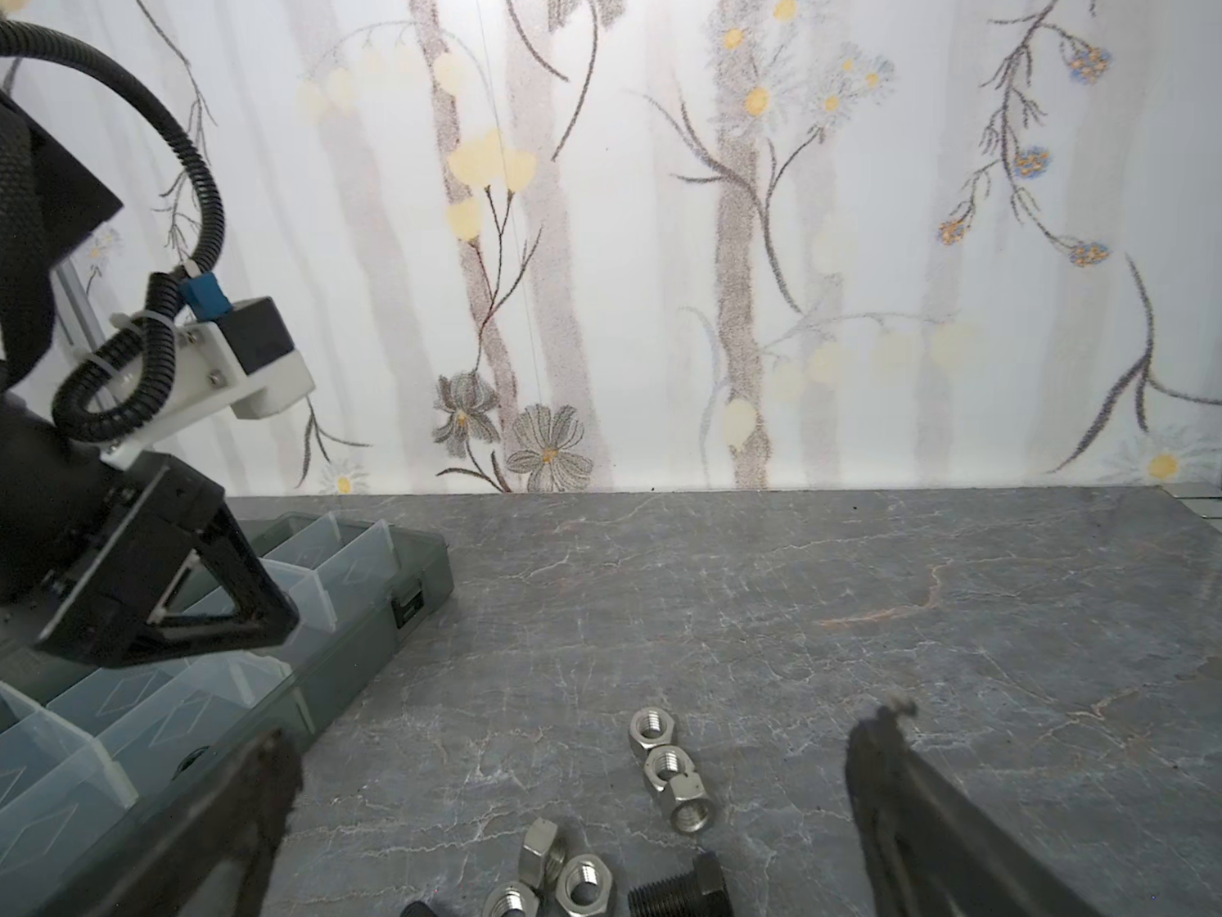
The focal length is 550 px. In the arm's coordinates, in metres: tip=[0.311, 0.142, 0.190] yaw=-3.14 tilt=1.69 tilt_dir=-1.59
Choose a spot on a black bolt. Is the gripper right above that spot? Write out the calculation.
Black bolt: at (688, 899)
Where the gripper would land: below the image
Offset right in the image ~ 0.022 m
Offset up in the image ~ 0.082 m
Image right, in the arm's axes = (cos(yaw), sin(yaw)) = (cos(-3.14), sin(-3.14)) = (-1.000, -0.002)
Image up, in the arm's axes = (-sin(yaw), cos(yaw)) = (0.002, -1.000)
Move = offset right * image right + offset up * image up = 0.022 * (-1.000, -0.002) + 0.082 * (0.002, -1.000) = (-0.022, -0.082) m
Goal = tip + move = (0.311, 0.142) + (-0.022, -0.082) = (0.289, 0.060) m
Distance to move = sqrt((-0.022)**2 + (-0.082)**2) = 0.085 m
Lined up (within 0.02 m)? 0.085 >= 0.02, so no
